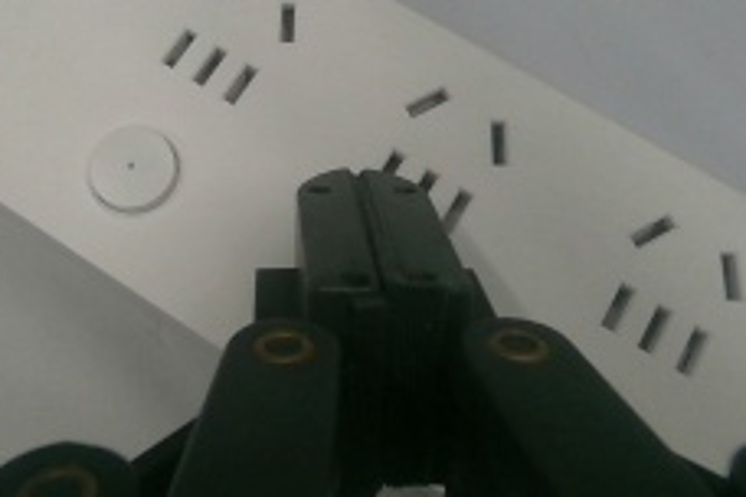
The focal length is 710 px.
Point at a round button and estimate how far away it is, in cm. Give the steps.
Position in the image: (135, 168)
Edges: (89, 170), (178, 170)
Size in pixels = 178 - 89 = 89 px
Physical size ≈ 1.5 cm
Distance = focal length * physical size / size in pixels = 710 * 1.5 / 89 = 12.0 cm
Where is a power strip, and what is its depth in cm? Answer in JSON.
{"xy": [132, 63], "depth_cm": 12.4}
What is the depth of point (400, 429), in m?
0.074
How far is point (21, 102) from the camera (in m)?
0.122
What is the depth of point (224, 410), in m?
0.060
